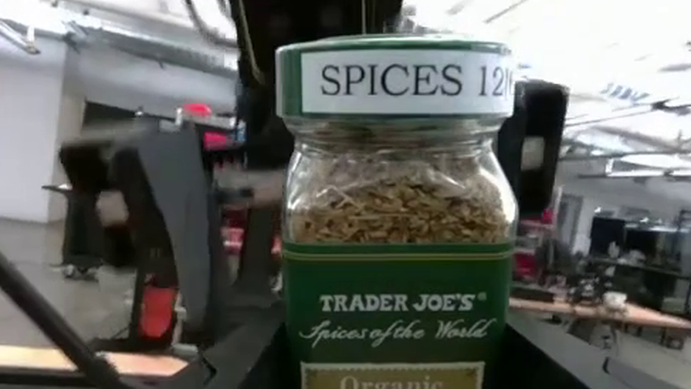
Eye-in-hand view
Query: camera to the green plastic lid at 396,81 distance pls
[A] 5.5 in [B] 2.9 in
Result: B
